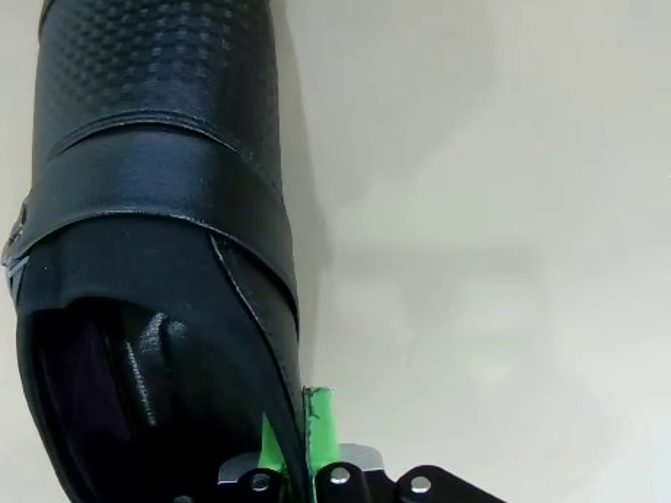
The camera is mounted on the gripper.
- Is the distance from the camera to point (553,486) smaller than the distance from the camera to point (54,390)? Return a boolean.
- false
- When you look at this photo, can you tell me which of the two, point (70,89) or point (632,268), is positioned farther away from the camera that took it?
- point (632,268)
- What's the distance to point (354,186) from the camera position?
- roughly 196 mm
